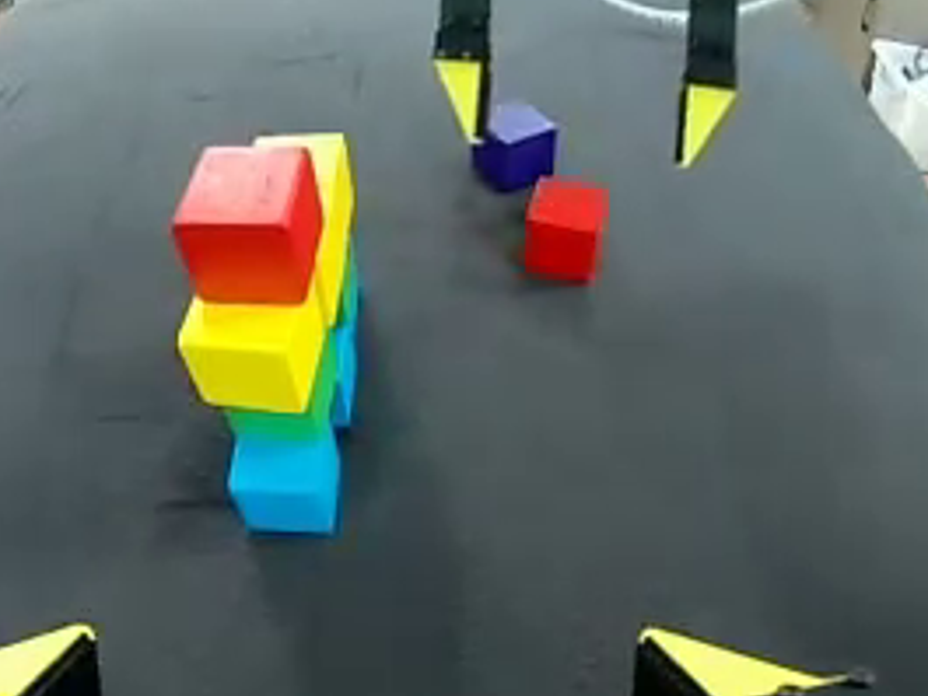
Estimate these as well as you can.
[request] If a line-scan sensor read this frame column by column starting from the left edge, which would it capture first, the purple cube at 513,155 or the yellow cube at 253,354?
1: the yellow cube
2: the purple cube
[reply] 1
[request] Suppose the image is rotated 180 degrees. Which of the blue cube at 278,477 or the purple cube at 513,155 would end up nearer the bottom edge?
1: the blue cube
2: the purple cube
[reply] 2
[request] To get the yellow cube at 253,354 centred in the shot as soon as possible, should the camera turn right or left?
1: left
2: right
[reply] 1
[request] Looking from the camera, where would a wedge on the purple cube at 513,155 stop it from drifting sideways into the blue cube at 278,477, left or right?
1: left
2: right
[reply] 1
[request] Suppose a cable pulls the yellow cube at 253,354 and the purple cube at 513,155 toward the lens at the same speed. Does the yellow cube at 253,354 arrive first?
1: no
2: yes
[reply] 2
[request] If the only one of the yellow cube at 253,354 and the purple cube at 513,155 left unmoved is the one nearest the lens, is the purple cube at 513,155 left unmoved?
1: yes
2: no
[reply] 2
